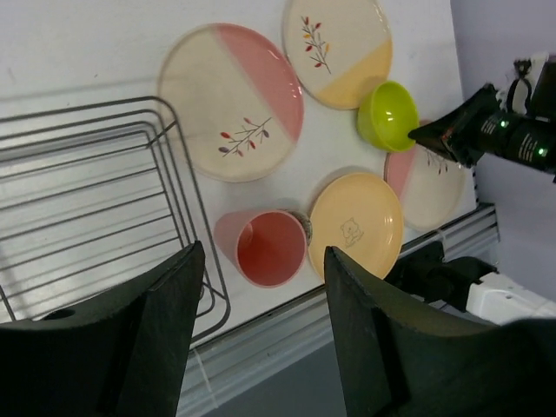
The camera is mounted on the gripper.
- farther from viewpoint the surface at (34, 133) vs the surface at (524, 306): The surface at (524, 306).
- the surface at (507, 333) depth from viewpoint: 3.8 centimetres.
- the surface at (240, 362) depth value: 50.7 centimetres.
- depth to the surface at (334, 34): 53.0 centimetres.
- the surface at (319, 254) distance from lens: 54.8 centimetres.
- estimated depth of the surface at (510, 188): 71.5 centimetres.
